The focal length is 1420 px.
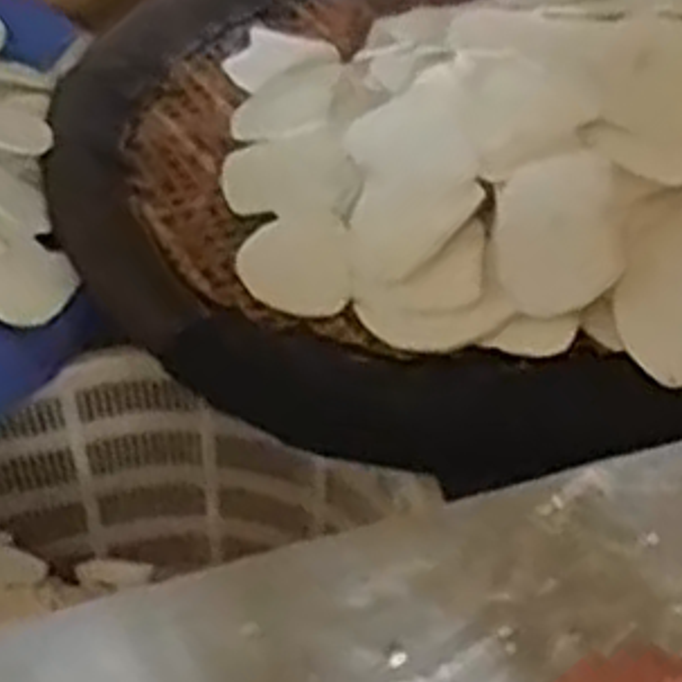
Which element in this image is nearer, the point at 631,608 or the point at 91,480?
the point at 631,608

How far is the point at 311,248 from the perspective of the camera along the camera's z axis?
1213 mm

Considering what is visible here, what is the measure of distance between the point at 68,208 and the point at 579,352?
18.90 inches

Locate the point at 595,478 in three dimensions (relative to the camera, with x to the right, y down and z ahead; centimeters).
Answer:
(11.6, 6.2, 64.0)

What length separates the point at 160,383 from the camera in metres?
1.202

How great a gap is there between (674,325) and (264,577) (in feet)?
1.961

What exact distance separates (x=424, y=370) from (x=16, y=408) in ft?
1.109

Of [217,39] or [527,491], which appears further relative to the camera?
[217,39]

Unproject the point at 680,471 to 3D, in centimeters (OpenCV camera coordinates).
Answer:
(15.5, 5.9, 64.0)

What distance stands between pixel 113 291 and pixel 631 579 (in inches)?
28.21

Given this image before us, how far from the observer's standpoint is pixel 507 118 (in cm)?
118.0

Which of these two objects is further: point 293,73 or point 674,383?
point 293,73

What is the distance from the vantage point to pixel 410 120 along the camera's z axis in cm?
124.4

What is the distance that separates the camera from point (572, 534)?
615 millimetres

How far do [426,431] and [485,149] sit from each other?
0.233 m

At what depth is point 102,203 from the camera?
4.253ft

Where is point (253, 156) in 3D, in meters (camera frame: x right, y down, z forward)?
(-0.081, -0.171, 1.344)

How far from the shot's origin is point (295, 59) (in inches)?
58.80

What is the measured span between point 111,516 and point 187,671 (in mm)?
665

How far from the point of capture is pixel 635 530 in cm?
61.4

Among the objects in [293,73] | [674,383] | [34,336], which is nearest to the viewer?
[674,383]

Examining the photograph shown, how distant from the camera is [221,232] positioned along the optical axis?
1.260 metres

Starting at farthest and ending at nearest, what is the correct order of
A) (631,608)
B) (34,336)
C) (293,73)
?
(293,73) > (34,336) > (631,608)
